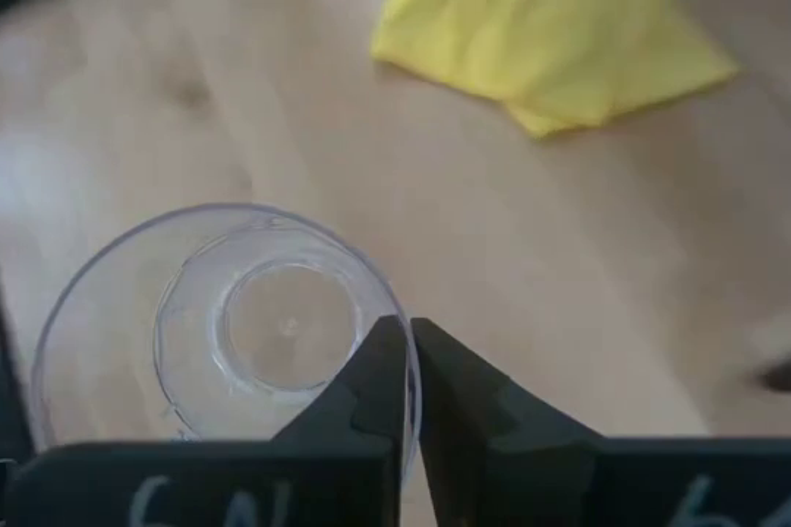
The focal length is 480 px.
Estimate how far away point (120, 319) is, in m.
0.367
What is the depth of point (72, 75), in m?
0.425
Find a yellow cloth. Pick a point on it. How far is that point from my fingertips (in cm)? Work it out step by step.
Where the fingertips would meet: at (417, 346), depth ≈ 10.9 cm
Yellow cloth: at (579, 60), depth ≈ 31.0 cm
Forward = object depth − fingertip depth = 31.0 − 10.9 = 20.1 cm
Right of the fingertips ≈ 12.5 cm
Down from the fingertips ≈ -15.2 cm
Total distance = √(forward² + right² + down²) = √(20.1² + 12.5² + (-15.2)²) = 28.1 cm
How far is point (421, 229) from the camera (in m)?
0.329
